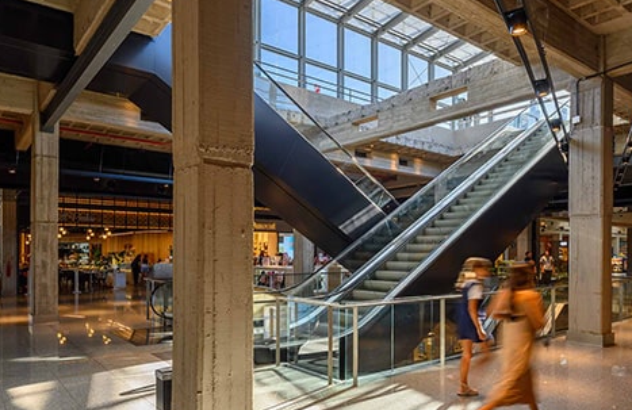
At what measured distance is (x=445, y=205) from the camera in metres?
10.8

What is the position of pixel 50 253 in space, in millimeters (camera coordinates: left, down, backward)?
(5773, 1046, -9471)

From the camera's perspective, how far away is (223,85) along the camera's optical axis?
3351 mm

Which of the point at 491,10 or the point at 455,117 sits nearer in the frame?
the point at 491,10

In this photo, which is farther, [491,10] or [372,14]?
[372,14]

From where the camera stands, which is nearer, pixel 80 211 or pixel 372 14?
pixel 80 211

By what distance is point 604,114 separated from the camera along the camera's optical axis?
8630 mm

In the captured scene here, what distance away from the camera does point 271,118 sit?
9800mm

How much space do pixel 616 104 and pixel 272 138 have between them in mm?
6734

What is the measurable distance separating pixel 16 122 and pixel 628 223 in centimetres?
2554

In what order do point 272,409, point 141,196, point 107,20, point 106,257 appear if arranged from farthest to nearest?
point 106,257 > point 141,196 > point 107,20 > point 272,409

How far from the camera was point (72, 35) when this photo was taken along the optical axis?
6.51 metres

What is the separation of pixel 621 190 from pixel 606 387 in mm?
18989

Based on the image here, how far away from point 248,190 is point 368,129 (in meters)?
11.3

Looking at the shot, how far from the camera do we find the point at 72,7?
6479 millimetres

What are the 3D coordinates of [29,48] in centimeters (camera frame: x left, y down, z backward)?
(401, -218, -631)

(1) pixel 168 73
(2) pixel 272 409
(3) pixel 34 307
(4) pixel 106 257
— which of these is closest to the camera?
(2) pixel 272 409

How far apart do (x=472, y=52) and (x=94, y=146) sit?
68.0 ft

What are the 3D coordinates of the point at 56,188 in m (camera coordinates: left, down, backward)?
(5.79, -0.37, -9.84)

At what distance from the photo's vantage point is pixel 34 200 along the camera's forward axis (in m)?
9.61

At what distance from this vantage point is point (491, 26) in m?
6.81

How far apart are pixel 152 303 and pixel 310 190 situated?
4.06 m

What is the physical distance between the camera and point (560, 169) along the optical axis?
38.3 ft
